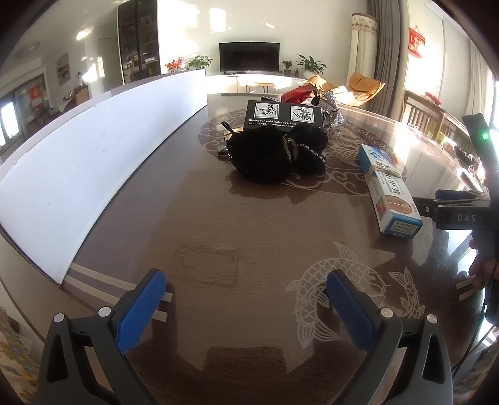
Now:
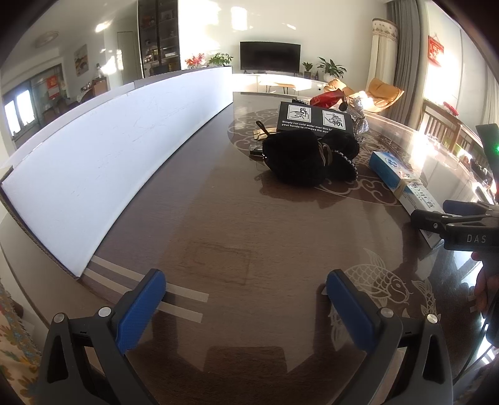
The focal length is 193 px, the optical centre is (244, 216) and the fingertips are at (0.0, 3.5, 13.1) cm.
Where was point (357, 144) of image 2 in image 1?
[326, 136]
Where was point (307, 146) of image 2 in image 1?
[271, 142]
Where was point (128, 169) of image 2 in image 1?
[101, 178]
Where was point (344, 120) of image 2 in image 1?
[313, 114]
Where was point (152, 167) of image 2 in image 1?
[124, 175]
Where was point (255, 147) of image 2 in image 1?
[223, 148]
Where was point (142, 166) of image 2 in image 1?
[114, 174]
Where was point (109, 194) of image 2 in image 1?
[84, 204]
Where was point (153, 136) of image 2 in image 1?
[124, 144]
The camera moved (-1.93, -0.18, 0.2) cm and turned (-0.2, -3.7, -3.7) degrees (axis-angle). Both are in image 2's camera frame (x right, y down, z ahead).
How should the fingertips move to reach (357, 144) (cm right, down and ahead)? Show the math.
Same point in image 1: (326, 136)
Lens distortion: too large to triangulate
Estimated depth ≈ 17.4 cm
Right of the camera ≈ 12.5 cm
Down from the camera ≈ -7.9 cm
From the fingertips = (right, down, depth) − fingertips = (12.5, -7.9, 17.4) − (0.0, 3.5, 13.1) = (12.5, -11.4, 4.3) cm
Between the fingers? no
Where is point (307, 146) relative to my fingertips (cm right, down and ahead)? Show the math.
Same point in image 1: (271, 142)
Lens distortion: too large to triangulate
Estimated depth ≈ 16.8 cm
Right of the camera ≈ 6.0 cm
Down from the camera ≈ -6.6 cm
From the fingertips = (right, down, depth) − fingertips = (6.0, -6.6, 16.8) − (0.0, 3.5, 13.1) = (6.0, -10.1, 3.7) cm
Between the fingers? no
